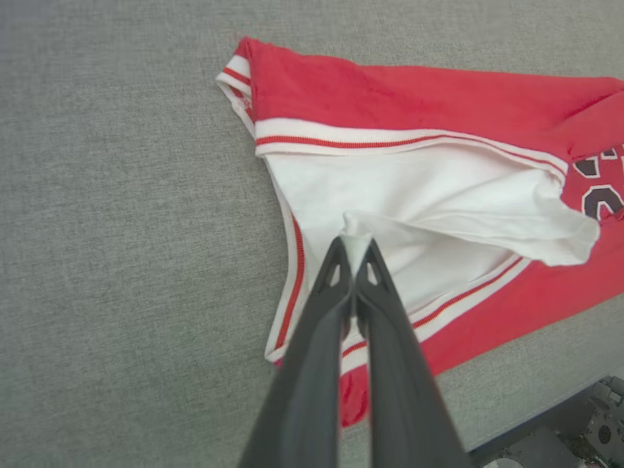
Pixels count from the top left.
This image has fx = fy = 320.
The Euclidean distance from the surface at (355, 78) to the surface at (145, 350) measures 17.9cm.
The surface at (418, 28) is at a depth of 20.3cm.
Of the surface at (145, 350) and the surface at (443, 96), the one in front from the camera's view is the surface at (145, 350).
From where the picture was taken, the surface at (270, 314) is about 16.5cm away.
Looking through the camera, the surface at (21, 151) is about 15.4cm away.
The vector from the surface at (21, 151) to the surface at (418, 28) has a length of 23.7cm.
Judging by eye, the surface at (355, 78) is 18.0cm from the camera.
In camera coordinates, the surface at (485, 175) has a depth of 16.8cm.
